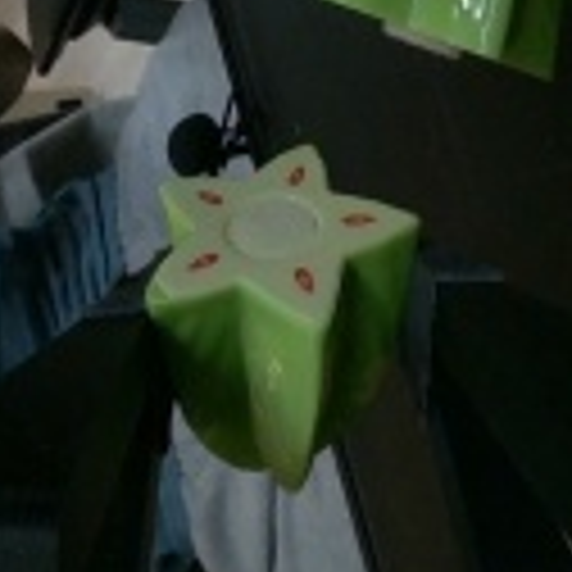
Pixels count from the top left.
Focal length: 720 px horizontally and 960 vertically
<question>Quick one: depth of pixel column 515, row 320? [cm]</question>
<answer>Depth: 10.4 centimeters.</answer>
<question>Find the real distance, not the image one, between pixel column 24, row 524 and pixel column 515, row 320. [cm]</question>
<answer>They're about 6.8 centimeters apart.</answer>
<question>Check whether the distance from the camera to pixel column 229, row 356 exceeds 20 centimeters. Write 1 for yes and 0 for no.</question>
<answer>0</answer>
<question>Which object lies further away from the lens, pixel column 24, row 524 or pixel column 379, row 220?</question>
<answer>I think pixel column 379, row 220.</answer>
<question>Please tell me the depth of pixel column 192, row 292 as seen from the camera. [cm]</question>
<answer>Its depth is about 11.0 centimeters.</answer>
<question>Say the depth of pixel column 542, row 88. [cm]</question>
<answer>I'd say 22.5 centimeters.</answer>
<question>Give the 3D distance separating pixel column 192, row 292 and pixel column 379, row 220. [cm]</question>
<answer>Estimated: 3.3 centimeters.</answer>
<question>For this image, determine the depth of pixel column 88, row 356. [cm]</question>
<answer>Maybe 10.1 centimeters.</answer>
